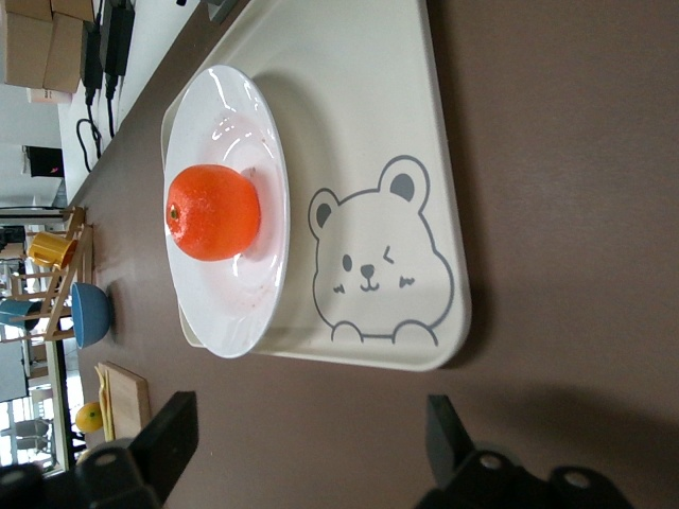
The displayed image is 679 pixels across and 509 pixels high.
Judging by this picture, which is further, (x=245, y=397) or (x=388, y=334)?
(x=245, y=397)

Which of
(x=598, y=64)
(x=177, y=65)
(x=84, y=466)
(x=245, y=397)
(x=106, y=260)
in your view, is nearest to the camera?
(x=84, y=466)

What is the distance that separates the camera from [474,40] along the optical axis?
187 millimetres

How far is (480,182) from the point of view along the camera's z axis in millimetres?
190

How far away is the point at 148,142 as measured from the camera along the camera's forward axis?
569mm

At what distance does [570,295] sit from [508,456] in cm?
8.1

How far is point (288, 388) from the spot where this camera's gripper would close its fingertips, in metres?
0.176

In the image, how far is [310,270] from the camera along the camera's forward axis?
29.0 centimetres

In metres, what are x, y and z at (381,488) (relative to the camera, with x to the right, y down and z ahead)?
(0.024, 0.145, 0.254)

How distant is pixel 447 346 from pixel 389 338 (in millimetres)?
41

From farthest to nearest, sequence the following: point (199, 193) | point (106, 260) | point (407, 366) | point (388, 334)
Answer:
point (106, 260)
point (199, 193)
point (388, 334)
point (407, 366)

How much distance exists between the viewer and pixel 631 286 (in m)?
0.146

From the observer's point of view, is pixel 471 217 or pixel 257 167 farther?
pixel 257 167

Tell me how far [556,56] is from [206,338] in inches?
12.63

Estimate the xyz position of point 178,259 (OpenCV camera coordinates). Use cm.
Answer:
(-16.4, 0.3, 41.2)

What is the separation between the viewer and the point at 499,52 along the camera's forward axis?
0.179m

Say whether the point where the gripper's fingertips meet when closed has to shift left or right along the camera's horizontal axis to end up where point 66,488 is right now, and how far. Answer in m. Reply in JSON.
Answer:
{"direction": "left", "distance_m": 0.057}

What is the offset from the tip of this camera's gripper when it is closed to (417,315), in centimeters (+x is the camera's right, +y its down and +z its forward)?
(5.1, -2.8, 5.5)

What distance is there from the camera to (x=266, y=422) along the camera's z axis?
1.181 feet

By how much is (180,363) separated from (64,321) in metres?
0.675

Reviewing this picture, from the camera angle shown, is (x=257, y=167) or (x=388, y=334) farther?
(x=257, y=167)

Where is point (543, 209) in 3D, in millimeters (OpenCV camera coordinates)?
(83, -19, 168)

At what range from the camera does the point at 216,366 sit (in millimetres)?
437

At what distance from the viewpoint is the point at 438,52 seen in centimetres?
20.3

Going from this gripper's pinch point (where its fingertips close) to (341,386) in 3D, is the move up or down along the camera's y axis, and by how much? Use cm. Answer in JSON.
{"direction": "down", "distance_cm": 2.8}

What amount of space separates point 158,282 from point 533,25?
0.542 m

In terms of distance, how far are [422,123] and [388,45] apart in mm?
52
